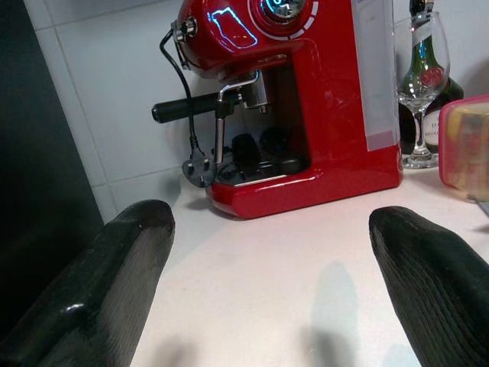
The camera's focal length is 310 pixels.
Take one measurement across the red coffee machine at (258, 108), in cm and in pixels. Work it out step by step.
Real size ≈ 31.4 cm
Opposite edges: (153, 108), (396, 108)
Size in the image = 396 − 153 = 243 px
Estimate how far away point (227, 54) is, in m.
0.339
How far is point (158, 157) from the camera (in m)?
0.600
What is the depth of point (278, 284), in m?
0.237
